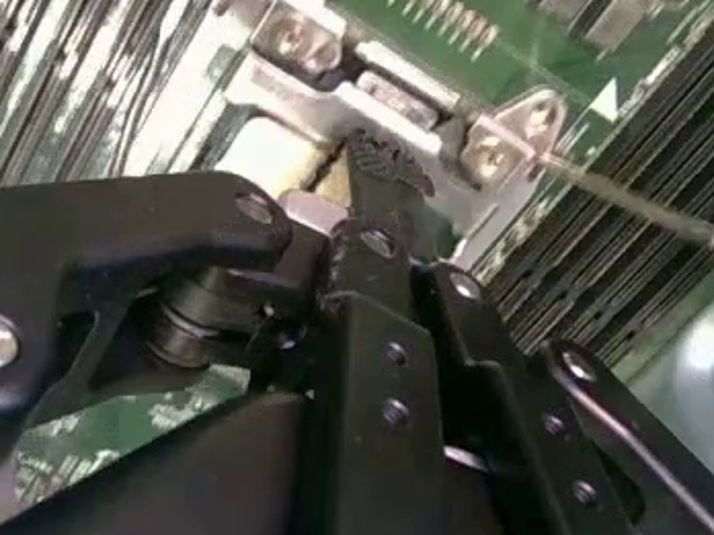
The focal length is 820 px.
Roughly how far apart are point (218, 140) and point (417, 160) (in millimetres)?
39

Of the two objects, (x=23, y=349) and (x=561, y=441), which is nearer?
(x=23, y=349)

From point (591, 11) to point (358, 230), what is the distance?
6.4cm

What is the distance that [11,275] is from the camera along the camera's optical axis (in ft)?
0.250

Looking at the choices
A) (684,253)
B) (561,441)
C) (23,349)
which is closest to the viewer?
(23,349)

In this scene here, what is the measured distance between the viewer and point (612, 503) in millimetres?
88

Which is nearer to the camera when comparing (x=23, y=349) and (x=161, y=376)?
(x=23, y=349)

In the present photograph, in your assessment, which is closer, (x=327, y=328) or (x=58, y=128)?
(x=327, y=328)

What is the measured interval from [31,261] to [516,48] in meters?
0.107

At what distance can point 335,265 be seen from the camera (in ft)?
0.369

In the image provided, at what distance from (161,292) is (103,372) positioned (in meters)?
0.013

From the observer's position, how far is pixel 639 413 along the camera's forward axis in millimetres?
118

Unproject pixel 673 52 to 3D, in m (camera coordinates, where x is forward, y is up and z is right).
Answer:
(0.158, 0.042, 0.061)

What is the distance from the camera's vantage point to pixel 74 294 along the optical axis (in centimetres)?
8.5

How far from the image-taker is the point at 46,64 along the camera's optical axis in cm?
15.1

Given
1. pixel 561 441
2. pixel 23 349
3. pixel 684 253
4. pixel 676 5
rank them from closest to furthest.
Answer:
pixel 23 349 < pixel 561 441 < pixel 676 5 < pixel 684 253

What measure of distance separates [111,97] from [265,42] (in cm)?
3.3

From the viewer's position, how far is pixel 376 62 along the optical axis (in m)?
0.152

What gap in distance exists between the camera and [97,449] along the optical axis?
0.677 feet

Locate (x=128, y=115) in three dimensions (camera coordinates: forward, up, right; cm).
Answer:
(15.8, 3.0, -4.5)

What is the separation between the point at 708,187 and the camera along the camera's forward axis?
172 millimetres

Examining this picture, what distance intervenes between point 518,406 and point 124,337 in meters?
0.051

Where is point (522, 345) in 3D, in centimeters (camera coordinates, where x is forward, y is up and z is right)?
(19.2, -1.8, 3.8)
